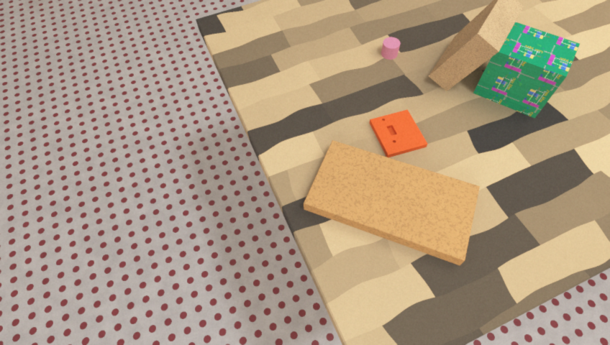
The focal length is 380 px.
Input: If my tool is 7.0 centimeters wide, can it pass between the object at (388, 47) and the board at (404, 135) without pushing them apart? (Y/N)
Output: Y
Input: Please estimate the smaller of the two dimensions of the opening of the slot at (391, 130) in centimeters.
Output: 1.0
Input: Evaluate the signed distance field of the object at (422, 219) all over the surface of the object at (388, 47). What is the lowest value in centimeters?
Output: 22.1
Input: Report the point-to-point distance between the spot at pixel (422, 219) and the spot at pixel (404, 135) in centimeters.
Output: 14.9
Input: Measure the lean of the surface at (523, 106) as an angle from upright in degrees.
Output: 0
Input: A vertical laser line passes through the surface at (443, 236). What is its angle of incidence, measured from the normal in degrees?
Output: 0
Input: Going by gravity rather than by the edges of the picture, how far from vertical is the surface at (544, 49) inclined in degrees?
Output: 90
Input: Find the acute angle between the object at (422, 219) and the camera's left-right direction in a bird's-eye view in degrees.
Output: 22
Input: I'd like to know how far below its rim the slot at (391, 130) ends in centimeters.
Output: 0.6
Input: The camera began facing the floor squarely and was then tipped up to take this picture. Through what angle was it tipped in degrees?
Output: 31
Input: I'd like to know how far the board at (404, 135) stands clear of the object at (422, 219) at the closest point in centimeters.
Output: 1.2
